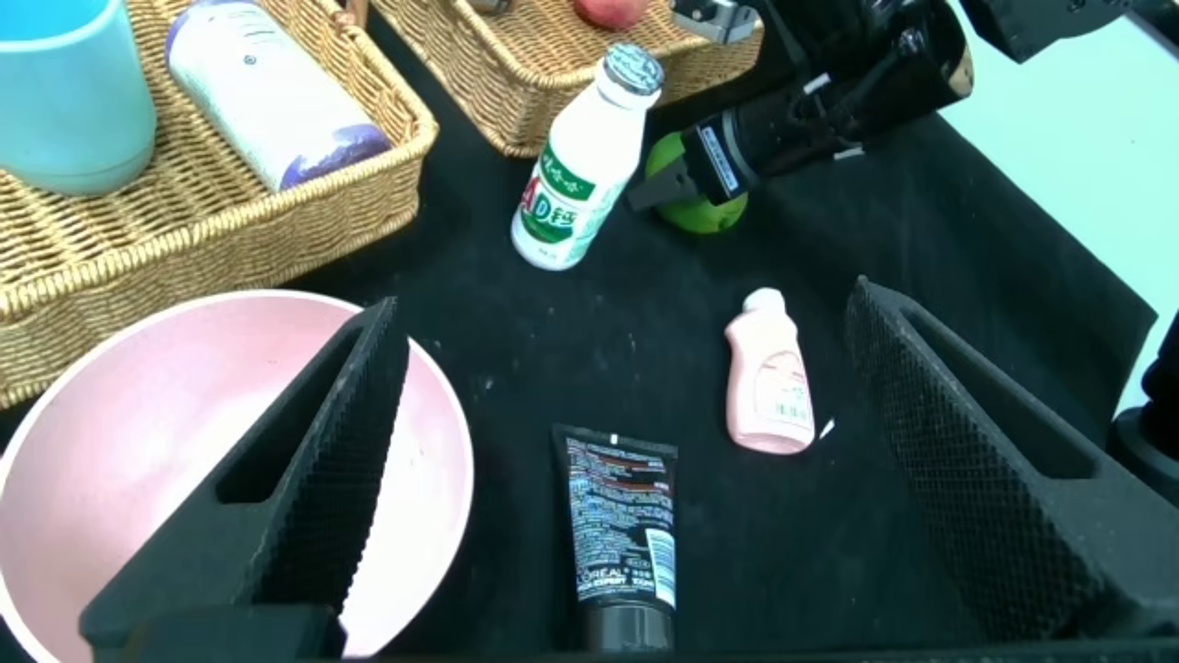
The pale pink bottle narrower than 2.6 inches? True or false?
True

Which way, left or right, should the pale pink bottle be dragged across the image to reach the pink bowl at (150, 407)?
left

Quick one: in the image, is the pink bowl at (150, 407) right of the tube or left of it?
left

